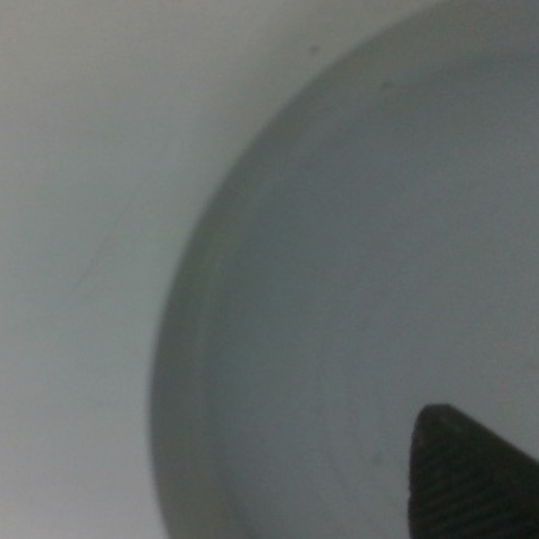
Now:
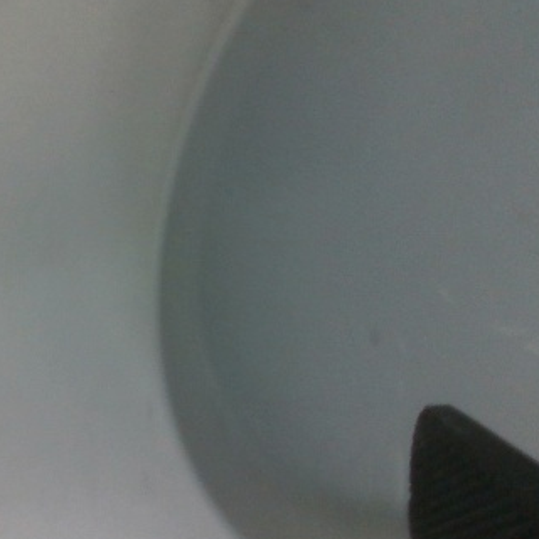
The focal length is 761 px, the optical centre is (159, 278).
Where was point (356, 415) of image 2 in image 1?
out of view
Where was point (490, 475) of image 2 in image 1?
on the gripper
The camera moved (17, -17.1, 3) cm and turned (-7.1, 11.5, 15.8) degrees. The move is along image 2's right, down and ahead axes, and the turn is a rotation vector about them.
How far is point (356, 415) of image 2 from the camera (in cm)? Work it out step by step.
In image 1: out of view, so can't triangulate
Depth ≈ 17.8 cm
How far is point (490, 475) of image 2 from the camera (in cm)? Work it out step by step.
In image 1: it moves with the camera, so can't triangulate
Depth ≈ 9.3 cm
